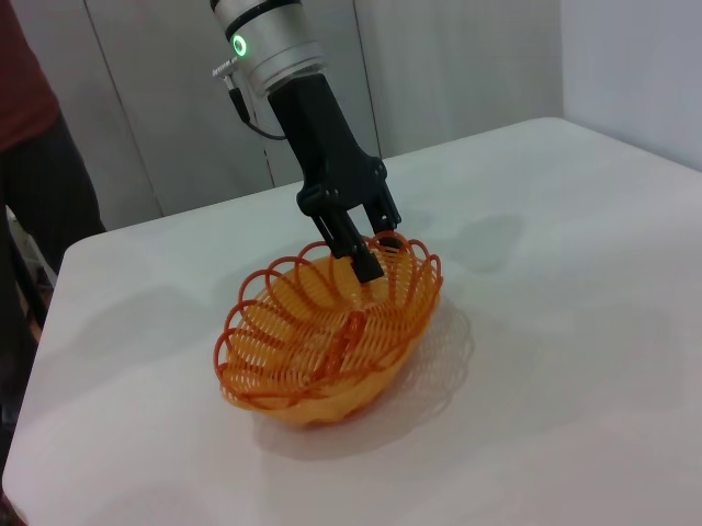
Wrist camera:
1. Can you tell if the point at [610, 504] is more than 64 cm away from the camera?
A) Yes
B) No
B)
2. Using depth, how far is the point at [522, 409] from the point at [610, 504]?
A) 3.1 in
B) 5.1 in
A)
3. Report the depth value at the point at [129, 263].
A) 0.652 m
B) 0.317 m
A)
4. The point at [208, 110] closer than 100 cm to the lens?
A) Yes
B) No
B)
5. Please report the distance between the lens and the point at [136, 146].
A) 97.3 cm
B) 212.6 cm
B)
